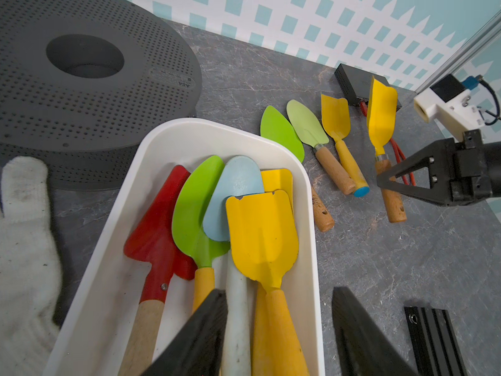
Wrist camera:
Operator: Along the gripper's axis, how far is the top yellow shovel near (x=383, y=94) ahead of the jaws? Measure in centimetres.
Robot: 27.3
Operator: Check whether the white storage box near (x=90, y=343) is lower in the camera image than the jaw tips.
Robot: yes
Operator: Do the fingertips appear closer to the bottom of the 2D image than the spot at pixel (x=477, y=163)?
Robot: yes
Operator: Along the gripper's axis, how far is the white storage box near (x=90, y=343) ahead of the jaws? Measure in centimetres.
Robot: 1.2
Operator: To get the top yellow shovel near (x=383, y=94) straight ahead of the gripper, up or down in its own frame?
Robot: up
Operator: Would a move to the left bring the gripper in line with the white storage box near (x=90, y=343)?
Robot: yes
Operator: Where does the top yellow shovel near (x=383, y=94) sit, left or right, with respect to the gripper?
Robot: right
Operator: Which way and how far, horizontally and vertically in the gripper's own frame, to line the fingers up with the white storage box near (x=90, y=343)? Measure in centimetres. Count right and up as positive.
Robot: -11.6, -5.6
